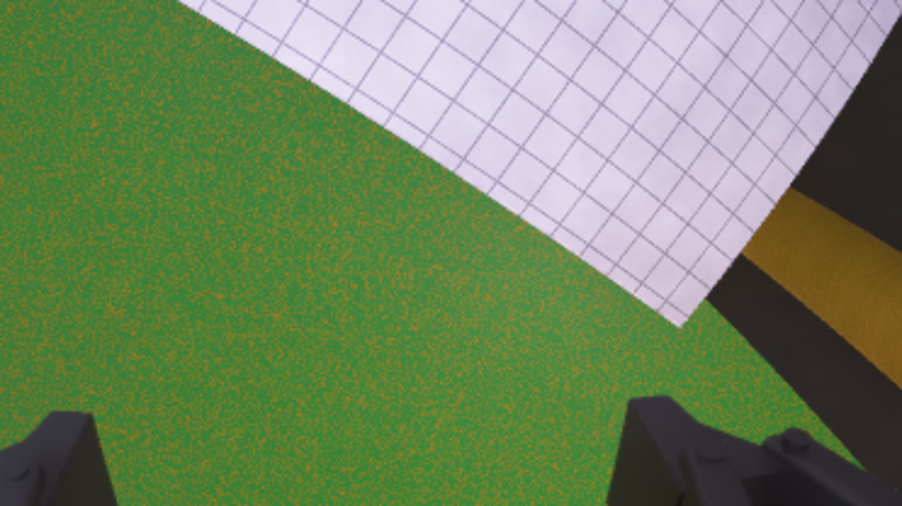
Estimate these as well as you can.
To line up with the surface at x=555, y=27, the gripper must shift right.
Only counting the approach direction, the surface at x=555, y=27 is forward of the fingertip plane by 25.2cm.
